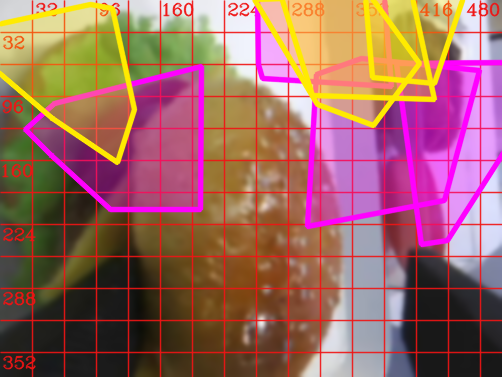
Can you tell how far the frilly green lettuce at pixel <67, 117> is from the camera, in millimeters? 139 mm
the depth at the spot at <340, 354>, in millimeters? 316 mm
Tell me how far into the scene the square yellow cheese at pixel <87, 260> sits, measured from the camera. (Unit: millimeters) 115 mm
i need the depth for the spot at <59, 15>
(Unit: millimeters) 168 mm
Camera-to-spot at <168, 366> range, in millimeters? 113 mm
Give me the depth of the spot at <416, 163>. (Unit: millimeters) 307 mm
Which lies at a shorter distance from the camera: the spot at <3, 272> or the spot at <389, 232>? the spot at <3, 272>
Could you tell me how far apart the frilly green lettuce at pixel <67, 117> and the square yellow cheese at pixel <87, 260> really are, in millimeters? 44 mm
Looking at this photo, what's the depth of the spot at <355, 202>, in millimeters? 314 mm
